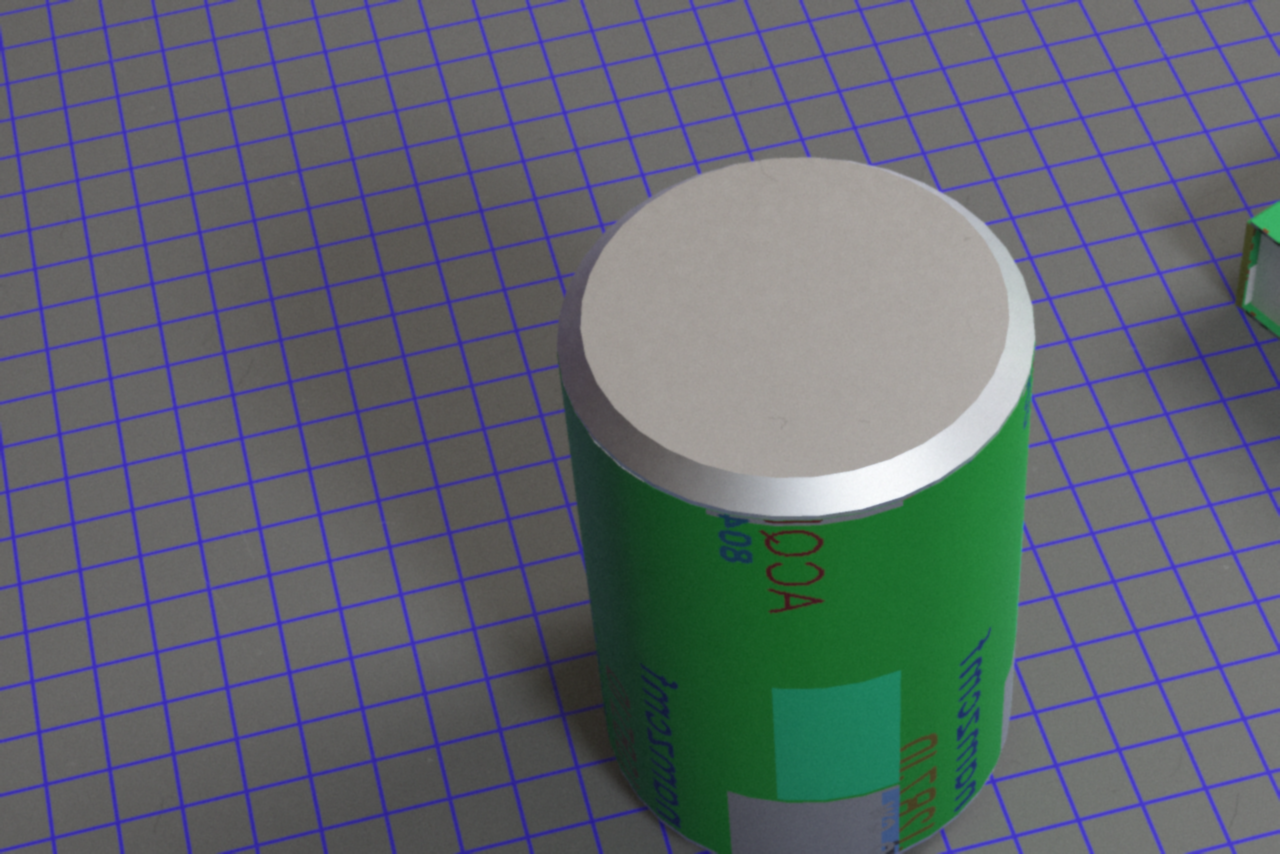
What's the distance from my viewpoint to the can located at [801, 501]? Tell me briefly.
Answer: Close to 42 cm.
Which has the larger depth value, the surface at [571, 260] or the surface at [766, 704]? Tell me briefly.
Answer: The surface at [571, 260], by depth.
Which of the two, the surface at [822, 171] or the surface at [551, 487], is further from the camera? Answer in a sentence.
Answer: The more distant is the surface at [551, 487].
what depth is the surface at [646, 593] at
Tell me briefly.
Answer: Close to 45 cm.
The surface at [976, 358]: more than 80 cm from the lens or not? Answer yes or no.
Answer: no
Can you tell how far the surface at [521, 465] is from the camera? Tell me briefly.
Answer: Looks like 56 cm.
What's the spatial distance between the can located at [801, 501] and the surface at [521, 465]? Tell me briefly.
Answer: Straight line: 15 cm.
